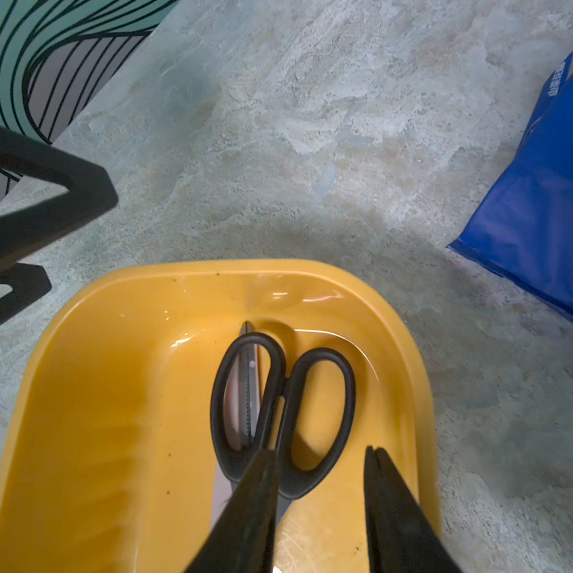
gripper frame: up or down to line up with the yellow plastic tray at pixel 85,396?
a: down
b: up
a
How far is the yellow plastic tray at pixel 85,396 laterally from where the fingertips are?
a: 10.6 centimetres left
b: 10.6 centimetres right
a
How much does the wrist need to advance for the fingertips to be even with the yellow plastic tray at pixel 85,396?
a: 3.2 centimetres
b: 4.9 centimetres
b
